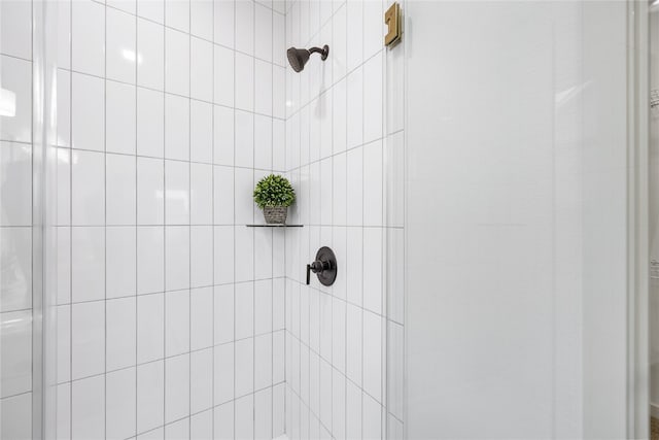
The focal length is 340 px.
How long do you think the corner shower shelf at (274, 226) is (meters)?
Around 0.30 m

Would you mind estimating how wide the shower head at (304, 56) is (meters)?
Around 0.09 m

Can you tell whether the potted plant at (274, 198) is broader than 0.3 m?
Nope

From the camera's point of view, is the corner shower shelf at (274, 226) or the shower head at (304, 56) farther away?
The corner shower shelf

